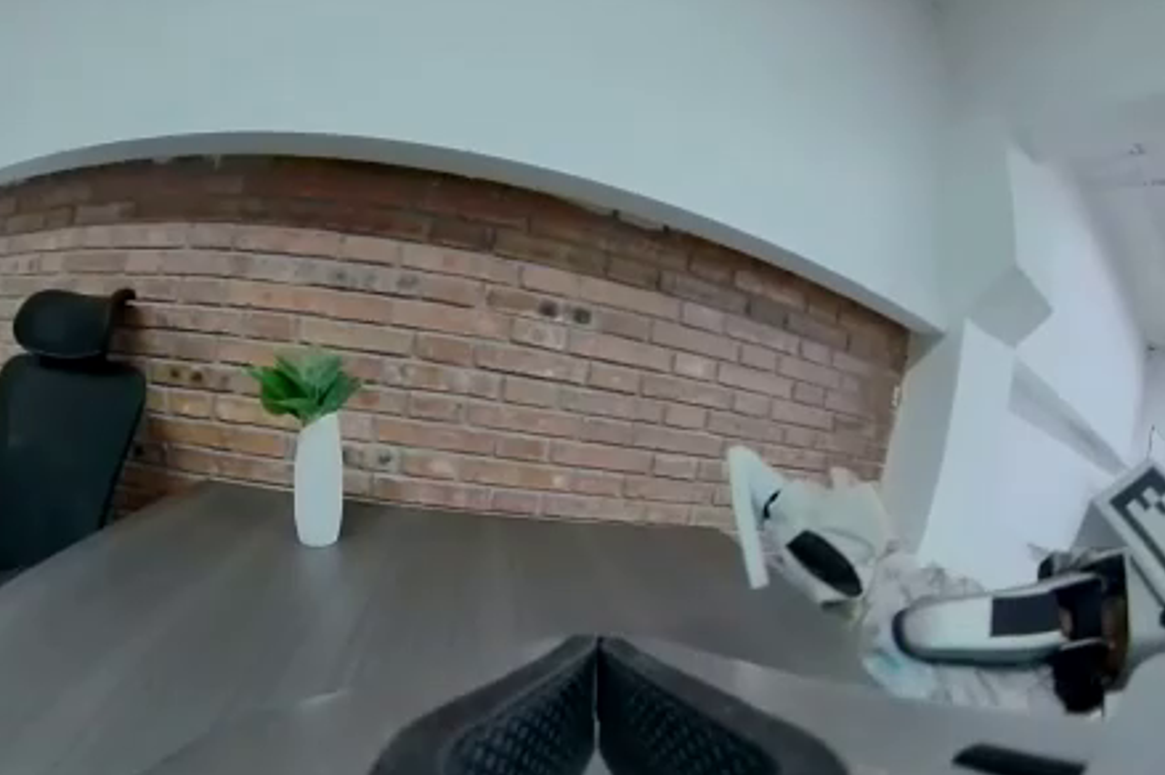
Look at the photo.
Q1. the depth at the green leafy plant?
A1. 49.3 cm

